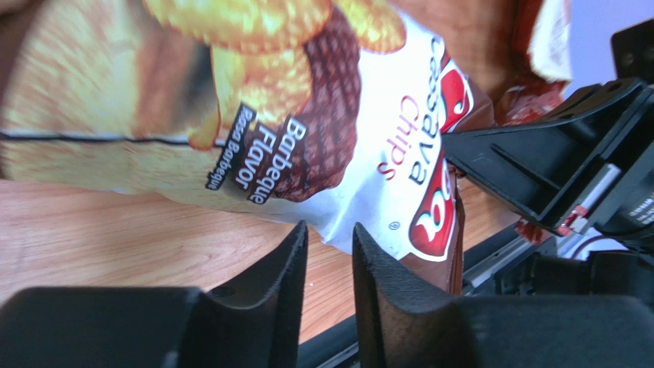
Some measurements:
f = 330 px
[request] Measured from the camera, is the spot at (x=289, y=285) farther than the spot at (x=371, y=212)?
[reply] no
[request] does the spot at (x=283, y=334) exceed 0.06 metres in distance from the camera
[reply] yes
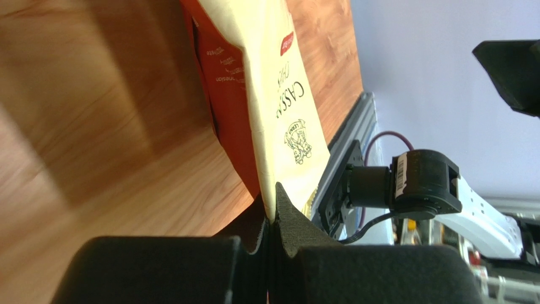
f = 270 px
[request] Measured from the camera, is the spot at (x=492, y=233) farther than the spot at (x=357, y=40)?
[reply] no
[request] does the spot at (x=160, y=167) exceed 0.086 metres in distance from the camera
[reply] yes
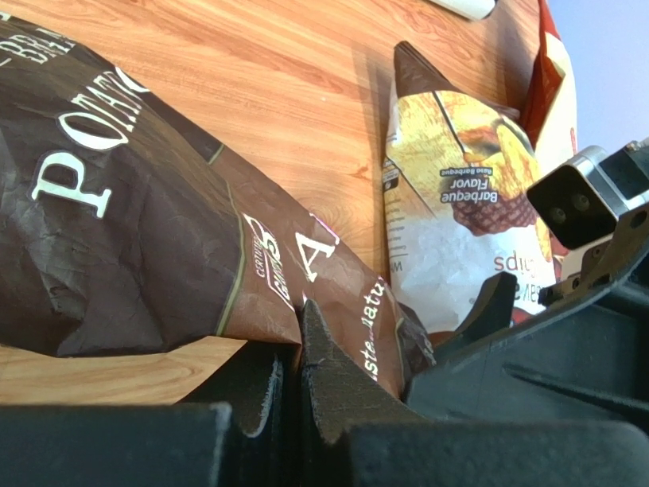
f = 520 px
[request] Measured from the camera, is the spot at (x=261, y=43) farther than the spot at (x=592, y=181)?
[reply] yes
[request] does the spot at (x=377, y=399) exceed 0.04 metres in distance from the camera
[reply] yes
